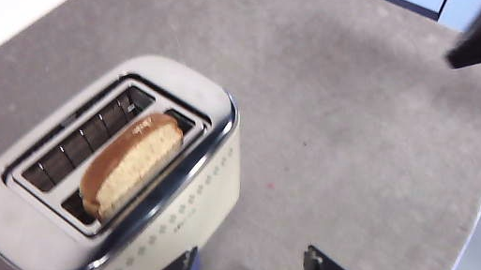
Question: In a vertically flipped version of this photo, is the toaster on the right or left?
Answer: left

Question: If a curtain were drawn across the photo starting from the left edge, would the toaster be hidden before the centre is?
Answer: yes

